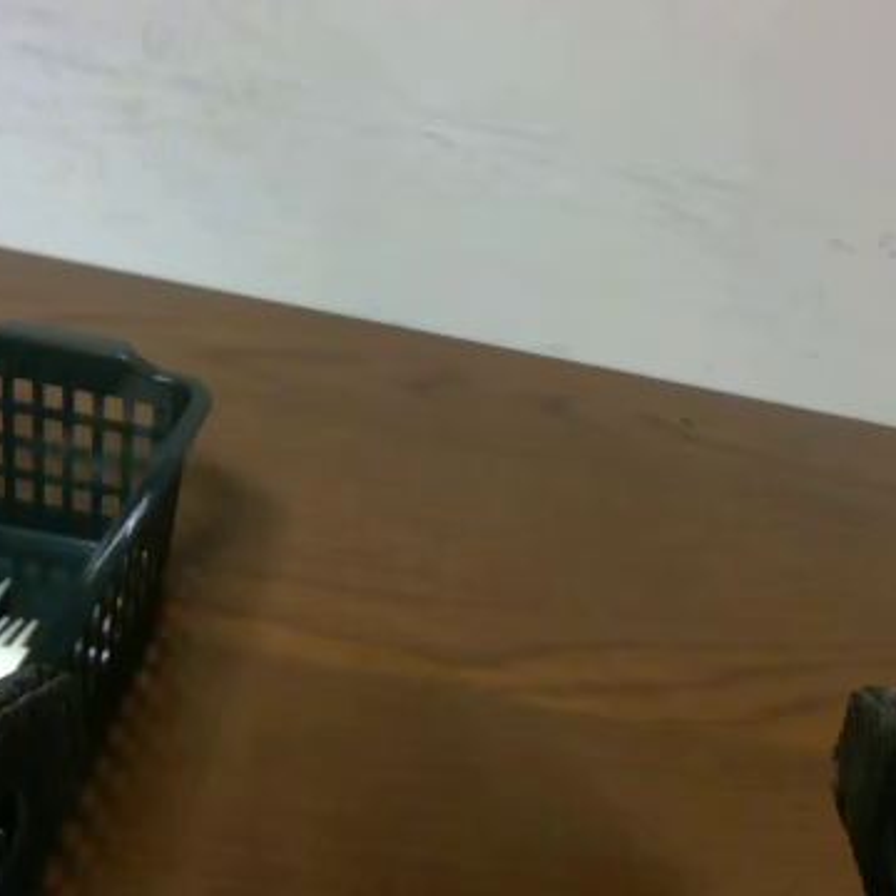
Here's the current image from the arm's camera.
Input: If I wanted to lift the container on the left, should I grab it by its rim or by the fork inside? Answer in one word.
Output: Rim
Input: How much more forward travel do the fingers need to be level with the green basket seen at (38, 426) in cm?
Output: 22.2 cm
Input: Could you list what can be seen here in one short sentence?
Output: A dark green plastic basket with a fork in it sits on a brown wooden surface in front of a whitish wall.
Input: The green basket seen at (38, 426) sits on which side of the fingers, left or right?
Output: Left
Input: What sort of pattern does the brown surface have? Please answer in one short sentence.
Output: It has a wavy wood grain with lighter and darker streaks.
